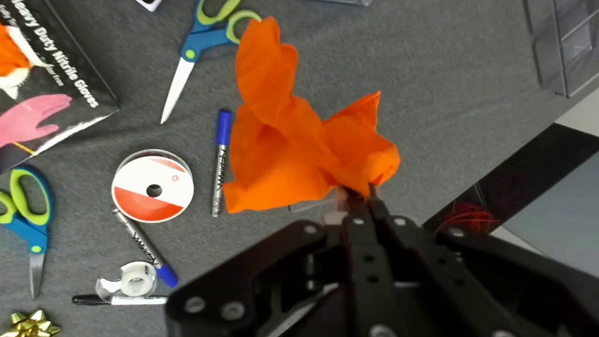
The surface at column 320, row 304 — depth?
8.9 cm
Answer this for the image: the surface at column 497, row 245 closer to the camera than the surface at column 134, row 292? Return a boolean.
true
What's the depth of the surface at column 132, row 181 in this frame?
43.4 cm
